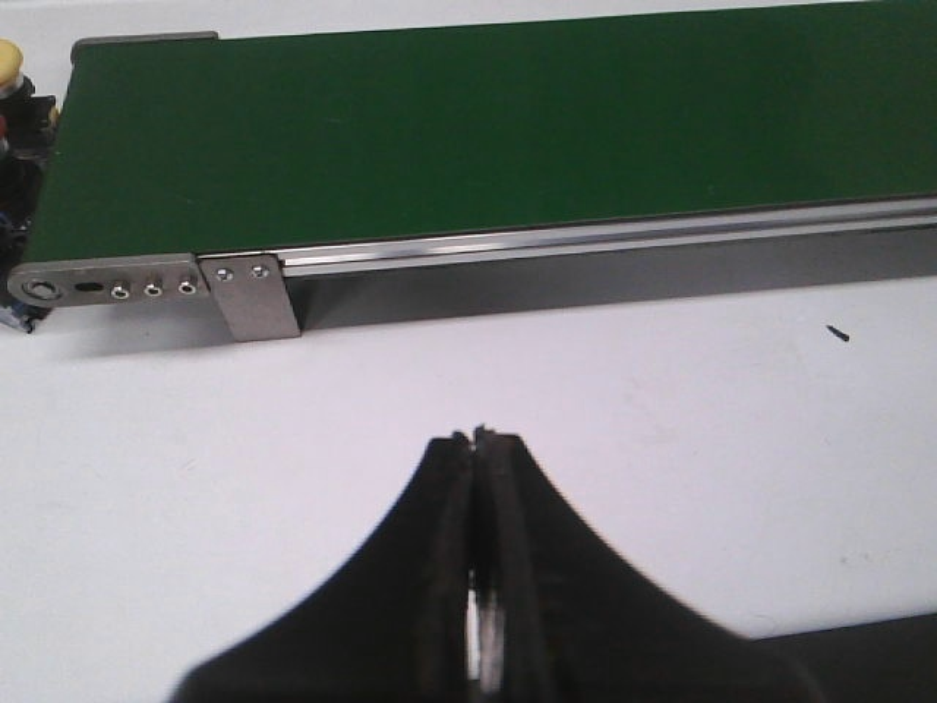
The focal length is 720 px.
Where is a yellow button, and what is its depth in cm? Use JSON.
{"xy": [10, 57], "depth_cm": 36.8}
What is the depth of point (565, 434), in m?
0.352
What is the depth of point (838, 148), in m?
0.363
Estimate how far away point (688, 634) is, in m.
0.066
